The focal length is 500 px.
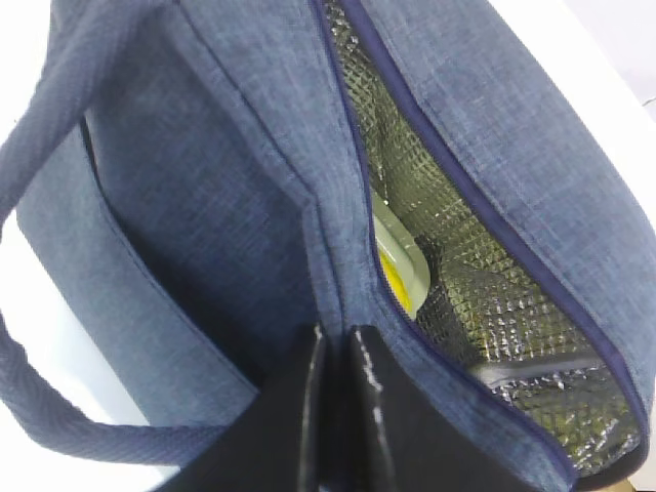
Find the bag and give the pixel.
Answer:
(206, 174)

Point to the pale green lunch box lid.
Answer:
(394, 238)

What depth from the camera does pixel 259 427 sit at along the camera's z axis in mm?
72

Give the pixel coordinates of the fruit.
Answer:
(394,283)

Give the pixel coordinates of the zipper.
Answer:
(368,195)
